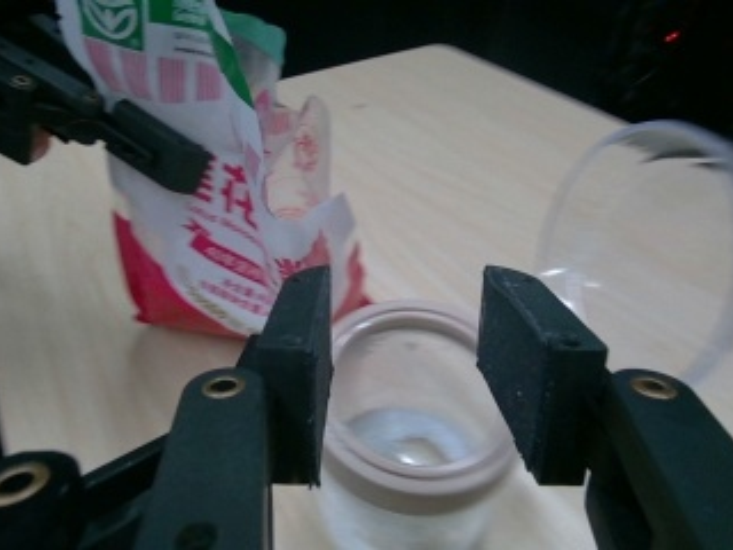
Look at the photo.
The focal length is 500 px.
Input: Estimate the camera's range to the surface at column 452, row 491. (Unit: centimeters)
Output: 14.7 centimeters
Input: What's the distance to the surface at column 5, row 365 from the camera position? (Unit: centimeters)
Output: 28.2 centimeters
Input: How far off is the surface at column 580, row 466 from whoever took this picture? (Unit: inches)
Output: 3.0 inches
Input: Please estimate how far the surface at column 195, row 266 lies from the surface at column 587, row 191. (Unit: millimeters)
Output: 346 millimeters
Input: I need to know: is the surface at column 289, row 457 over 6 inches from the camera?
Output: no
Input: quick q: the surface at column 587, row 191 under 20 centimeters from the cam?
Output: no
